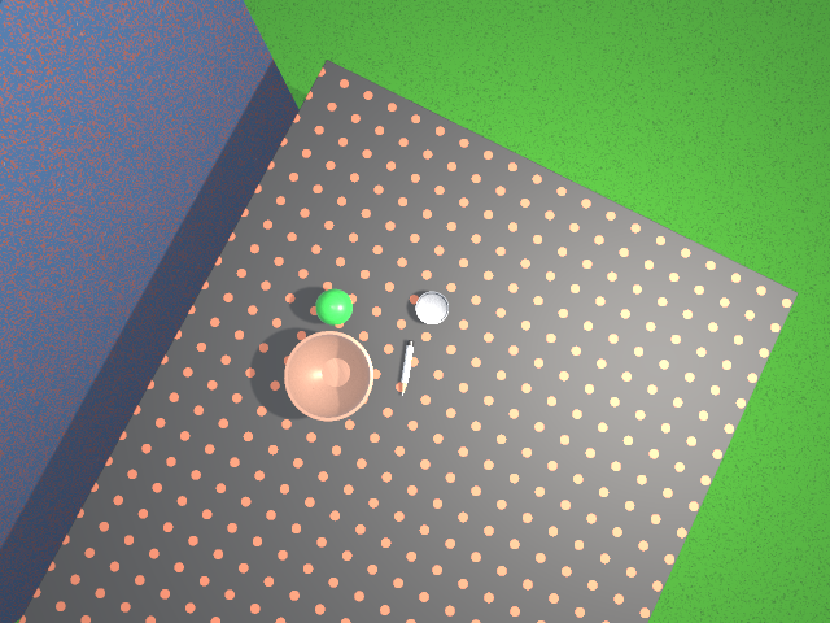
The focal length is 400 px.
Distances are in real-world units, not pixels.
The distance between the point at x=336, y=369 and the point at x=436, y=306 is 7.4 inches.
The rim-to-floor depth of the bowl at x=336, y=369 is 2.1 inches.
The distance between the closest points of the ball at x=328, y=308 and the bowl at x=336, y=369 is 0.6 inches.
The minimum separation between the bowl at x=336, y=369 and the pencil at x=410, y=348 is 2.2 inches.
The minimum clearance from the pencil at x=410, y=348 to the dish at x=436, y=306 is 1.3 inches.
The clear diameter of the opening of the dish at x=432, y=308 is 2.0 inches.
